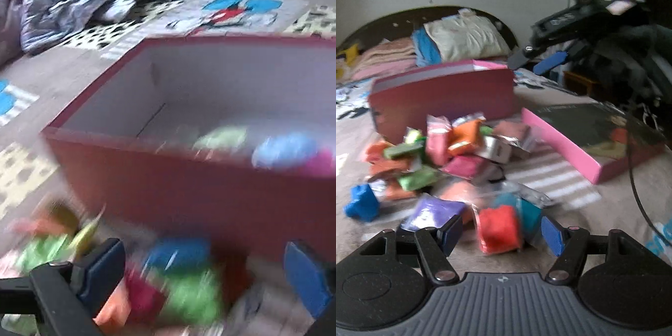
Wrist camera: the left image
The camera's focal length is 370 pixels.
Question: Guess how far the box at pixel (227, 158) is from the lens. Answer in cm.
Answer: About 23.0 cm.

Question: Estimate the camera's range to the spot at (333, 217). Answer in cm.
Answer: About 21.7 cm.

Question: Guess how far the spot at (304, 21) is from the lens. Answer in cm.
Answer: About 60.8 cm.

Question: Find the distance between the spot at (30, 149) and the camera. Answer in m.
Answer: About 0.512 m.

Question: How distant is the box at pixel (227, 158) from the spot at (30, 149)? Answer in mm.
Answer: About 370 mm.

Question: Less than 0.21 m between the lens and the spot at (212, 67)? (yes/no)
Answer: No.

